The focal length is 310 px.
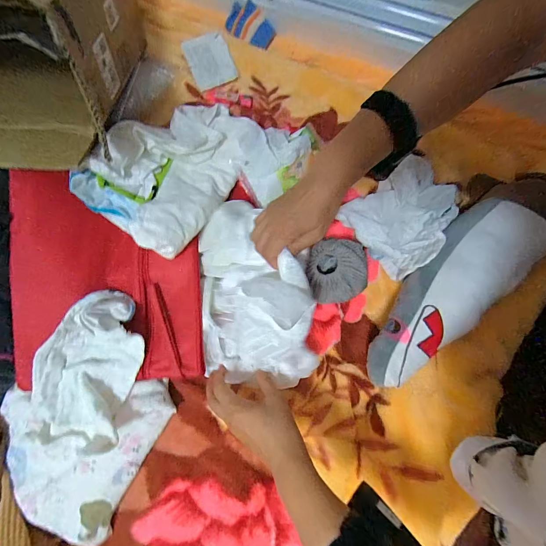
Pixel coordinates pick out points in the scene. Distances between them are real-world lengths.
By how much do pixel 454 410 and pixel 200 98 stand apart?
1.989 feet

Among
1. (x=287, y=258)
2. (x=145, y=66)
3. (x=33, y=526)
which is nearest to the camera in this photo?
(x=287, y=258)

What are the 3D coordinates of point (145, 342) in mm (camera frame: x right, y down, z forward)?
(-173, 94, 409)

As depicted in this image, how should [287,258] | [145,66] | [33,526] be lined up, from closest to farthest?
[287,258]
[33,526]
[145,66]

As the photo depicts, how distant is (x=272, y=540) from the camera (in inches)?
16.56

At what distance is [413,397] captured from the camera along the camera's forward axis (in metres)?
0.41

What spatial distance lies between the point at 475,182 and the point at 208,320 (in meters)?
0.44

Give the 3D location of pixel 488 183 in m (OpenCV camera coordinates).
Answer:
(0.316, -0.131, 0.464)

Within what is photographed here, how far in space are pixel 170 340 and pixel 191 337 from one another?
0.093 feet

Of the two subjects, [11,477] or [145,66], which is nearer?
[11,477]

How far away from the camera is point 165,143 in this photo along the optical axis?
435mm

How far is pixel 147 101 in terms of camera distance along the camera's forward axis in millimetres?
510

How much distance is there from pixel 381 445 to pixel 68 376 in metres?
0.42

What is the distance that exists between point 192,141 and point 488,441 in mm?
529

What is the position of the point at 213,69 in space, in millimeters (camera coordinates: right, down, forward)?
(-106, -359, 530)

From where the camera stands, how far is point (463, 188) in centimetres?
47.5

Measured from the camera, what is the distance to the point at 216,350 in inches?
16.13

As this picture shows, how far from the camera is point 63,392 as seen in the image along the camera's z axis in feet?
1.29

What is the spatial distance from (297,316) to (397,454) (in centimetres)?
23.8

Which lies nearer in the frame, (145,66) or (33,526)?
(33,526)

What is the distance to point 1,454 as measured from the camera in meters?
0.42

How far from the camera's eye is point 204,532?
0.41m
